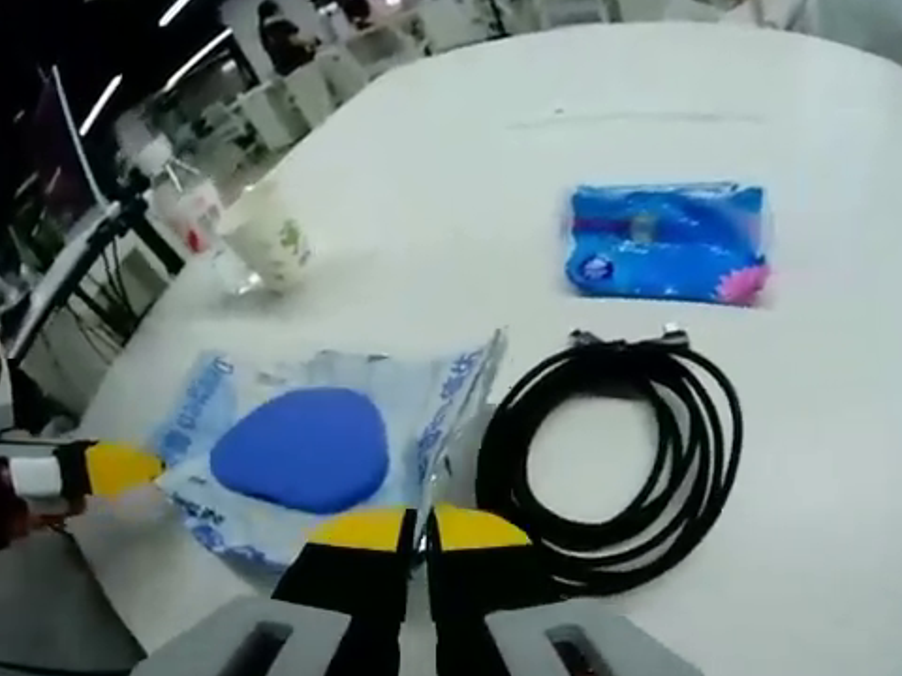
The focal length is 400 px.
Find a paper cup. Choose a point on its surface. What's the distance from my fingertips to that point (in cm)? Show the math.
Where the fingertips would meet: pixel (441, 478), depth ≈ 12.8 cm
Paper cup: pixel (260, 228), depth ≈ 29.6 cm
Ahead = object depth − fingertip depth = 29.6 − 12.8 = 16.8 cm
Right of the fingertips ≈ -12.8 cm
Down from the fingertips ≈ -12.5 cm
Distance = √(ahead² + right² + down²) = √(16.8² + (-12.8)² + (-12.5)²) = 24.5 cm
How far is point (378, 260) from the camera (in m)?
0.323
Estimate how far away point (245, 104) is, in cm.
335.4
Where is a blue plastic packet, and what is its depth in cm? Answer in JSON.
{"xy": [681, 241], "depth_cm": 19.8}
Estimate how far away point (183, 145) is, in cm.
413.9
